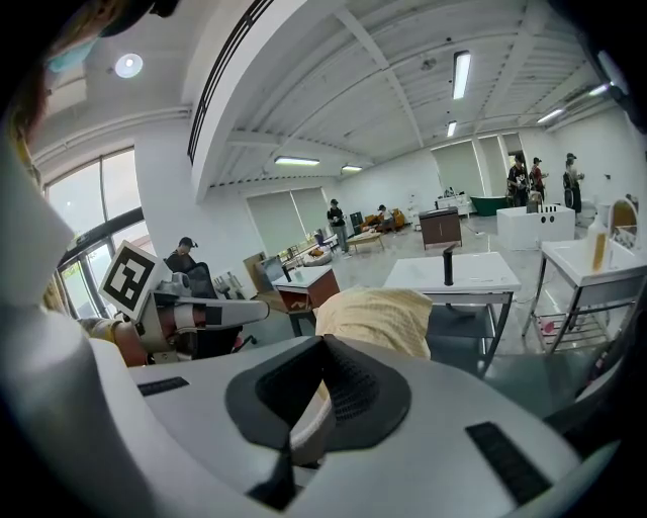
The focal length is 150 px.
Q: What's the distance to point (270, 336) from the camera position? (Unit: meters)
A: roughly 1.68 m
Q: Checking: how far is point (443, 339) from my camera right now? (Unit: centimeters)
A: roughly 88 cm
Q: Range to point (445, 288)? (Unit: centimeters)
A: roughly 63 cm
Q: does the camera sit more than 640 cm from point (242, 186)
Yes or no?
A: no
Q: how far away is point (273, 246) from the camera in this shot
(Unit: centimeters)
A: roughly 426 cm
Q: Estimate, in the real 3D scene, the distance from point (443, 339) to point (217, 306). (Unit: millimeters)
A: roughly 1342 mm
